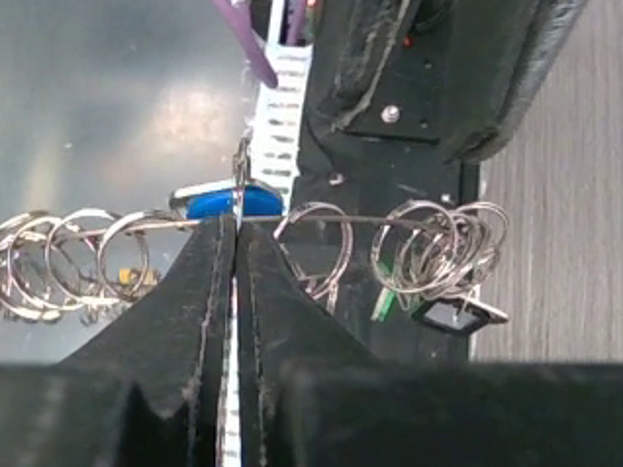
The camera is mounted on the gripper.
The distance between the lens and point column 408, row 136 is 18 inches.
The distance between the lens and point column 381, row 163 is 19 inches.
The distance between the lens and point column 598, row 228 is 18 inches.
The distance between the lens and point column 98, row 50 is 19 inches.
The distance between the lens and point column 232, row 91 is 19 inches.
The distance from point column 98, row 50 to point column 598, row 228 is 13 inches.
